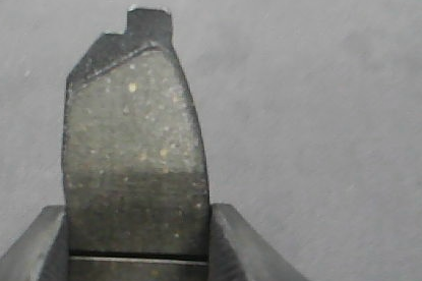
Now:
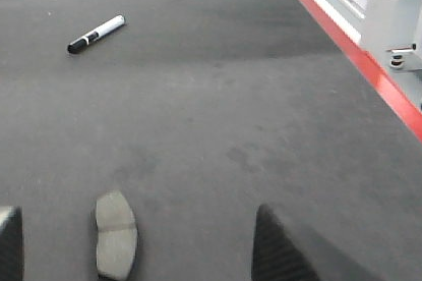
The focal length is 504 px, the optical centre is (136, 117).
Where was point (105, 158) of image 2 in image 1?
[188, 38]
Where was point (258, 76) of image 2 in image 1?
out of view
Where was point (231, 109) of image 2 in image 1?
out of view
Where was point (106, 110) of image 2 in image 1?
out of view
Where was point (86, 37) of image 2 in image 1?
out of view
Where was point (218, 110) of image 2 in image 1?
out of view
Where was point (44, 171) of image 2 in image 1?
hidden
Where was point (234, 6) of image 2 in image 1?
out of view
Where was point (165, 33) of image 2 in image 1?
out of view
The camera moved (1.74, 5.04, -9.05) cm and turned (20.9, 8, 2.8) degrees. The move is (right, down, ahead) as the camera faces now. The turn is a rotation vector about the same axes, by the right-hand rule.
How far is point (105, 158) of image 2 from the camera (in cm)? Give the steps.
Same point in image 1: (188, 38)
Lens distortion: small
Without the rotation = (188, 38) rotated by (-20.9, -8, -2.8) degrees = (117, 223)
Parallax in y = 223 - 158 = 65 px
Pixels from centre = 223 - 117 = 106 px
Depth = (focal length · move down - pixels from centre · move ahead) / parallax = (504 · 5.04 - 106 · (-9.05)) / 65 = (2540.16 - (-959.3)) / 65 = 3499.46 / 65 = 53.8 cm
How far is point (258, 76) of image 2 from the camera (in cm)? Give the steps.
Same point in image 1: out of view, so can't triangulate
Depth by eye ≈ 68.1 cm
